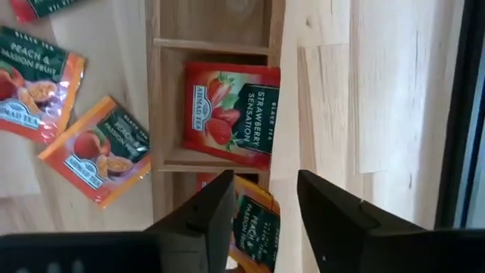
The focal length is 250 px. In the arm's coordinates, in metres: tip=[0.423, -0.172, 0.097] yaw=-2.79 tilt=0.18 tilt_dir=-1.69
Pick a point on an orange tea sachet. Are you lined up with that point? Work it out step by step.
Orange tea sachet: at (254, 220)
Going straight down, the gripper lands at: (256, 148)
Error right in the picture ~ -0.002 m
Error up in the picture ~ -0.047 m
Picture right, in the arm's axes = (cos(yaw), sin(yaw)) = (cos(-2.79), sin(-2.79)) = (-0.939, -0.344)
Picture up, in the arm's axes = (-sin(yaw), cos(yaw)) = (0.344, -0.939)
Move = error right * picture right + error up * picture up = -0.002 * (-0.939, -0.344) + (-0.047) * (0.344, -0.939) = (-0.014, 0.045) m
Target = tip + move = (0.423, -0.172) + (-0.014, 0.045) = (0.409, -0.127) m
Distance to move = sqrt((-0.014)**2 + 0.045**2) = 0.047 m
Lined up (within 0.02 m)? 0.047 >= 0.02, so no
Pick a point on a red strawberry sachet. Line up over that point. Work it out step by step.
Red strawberry sachet: at (231, 114)
Going straight down, the gripper lands at: (256, 148)
Error right in the picture ~ -0.015 m
Error up in the picture ~ 0.022 m
Picture right, in the arm's axes = (cos(yaw), sin(yaw)) = (cos(-2.79), sin(-2.79)) = (-0.939, -0.344)
Picture up, in the arm's axes = (-sin(yaw), cos(yaw)) = (0.344, -0.939)
Move = error right * picture right + error up * picture up = -0.015 * (-0.939, -0.344) + 0.022 * (0.344, -0.939) = (0.022, -0.015) m
Target = tip + move = (0.423, -0.172) + (0.022, -0.015) = (0.445, -0.187) m
Distance to move = sqrt(0.022**2 + (-0.015)**2) = 0.027 m
Lined up to begin with (within 0.02 m)? 0.027 >= 0.02, so no
